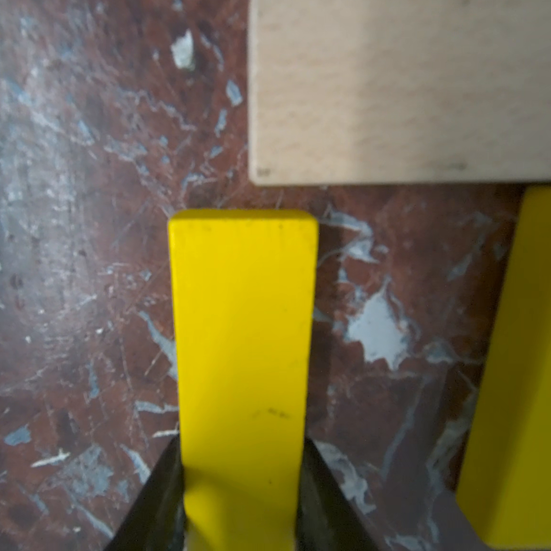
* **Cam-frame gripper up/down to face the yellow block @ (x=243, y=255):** up
